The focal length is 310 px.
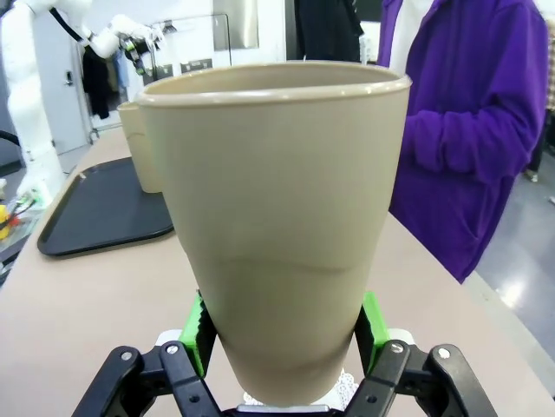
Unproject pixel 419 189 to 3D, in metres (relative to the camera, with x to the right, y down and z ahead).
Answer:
(0.255, -0.050, 0.549)

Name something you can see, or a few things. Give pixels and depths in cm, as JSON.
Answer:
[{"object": "cup", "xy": [277, 218], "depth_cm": 6.7}]

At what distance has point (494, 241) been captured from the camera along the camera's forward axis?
188.1 centimetres

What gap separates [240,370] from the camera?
0.411 ft

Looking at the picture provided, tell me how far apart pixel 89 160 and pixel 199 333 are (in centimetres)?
78.6

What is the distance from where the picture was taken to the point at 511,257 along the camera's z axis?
5.690 ft

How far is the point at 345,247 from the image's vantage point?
78 mm

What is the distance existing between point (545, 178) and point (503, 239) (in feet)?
5.74

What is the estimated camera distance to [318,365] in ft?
0.37

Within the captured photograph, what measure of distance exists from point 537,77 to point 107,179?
32.41 inches

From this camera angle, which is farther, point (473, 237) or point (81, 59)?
point (81, 59)

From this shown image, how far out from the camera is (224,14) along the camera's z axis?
3429mm

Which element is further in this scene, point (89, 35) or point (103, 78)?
point (103, 78)

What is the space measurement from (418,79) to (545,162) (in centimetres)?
419.3

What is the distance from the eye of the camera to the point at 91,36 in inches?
33.47

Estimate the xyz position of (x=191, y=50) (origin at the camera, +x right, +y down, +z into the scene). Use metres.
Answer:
(-1.165, -2.109, 3.525)

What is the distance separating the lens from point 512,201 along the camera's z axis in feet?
7.60

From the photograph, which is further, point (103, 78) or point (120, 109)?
point (103, 78)
